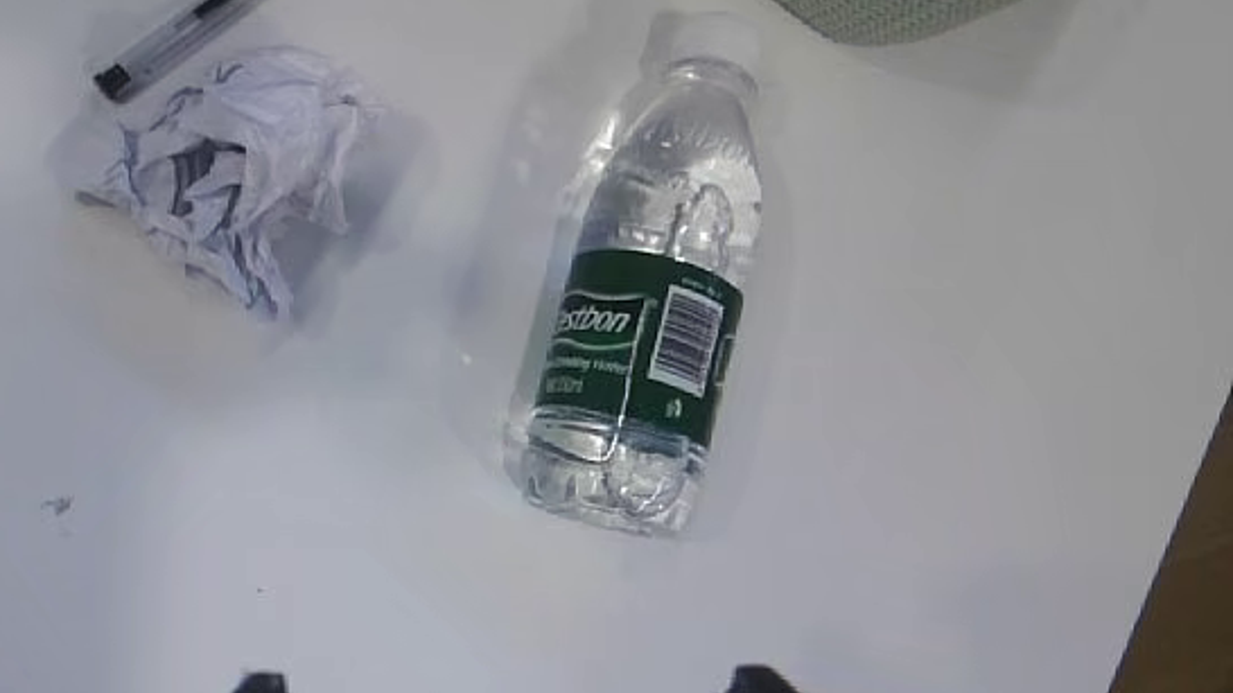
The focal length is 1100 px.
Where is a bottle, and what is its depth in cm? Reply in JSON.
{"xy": [608, 454], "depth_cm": 34.5}
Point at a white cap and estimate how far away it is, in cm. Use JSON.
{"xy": [683, 37], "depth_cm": 38.4}
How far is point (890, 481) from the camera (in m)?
0.44
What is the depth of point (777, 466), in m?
0.42
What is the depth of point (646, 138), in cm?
37.2
